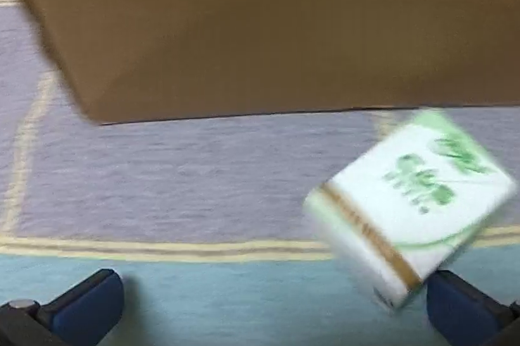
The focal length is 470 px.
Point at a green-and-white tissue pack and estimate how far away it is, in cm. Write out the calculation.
Pixel: (410, 198)
Endpoints: (362, 154), (460, 251)
Apparent size = sqrt((460 - 362)^2 + (251 - 154)^2) = 138 px
True size ≈ 4.6 cm
Distance from the camera = focal length * true size / apparent size = 470 * 4.6 / 138 = 15.7 cm
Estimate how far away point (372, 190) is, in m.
0.150
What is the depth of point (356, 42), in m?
0.160
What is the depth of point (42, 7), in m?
0.142
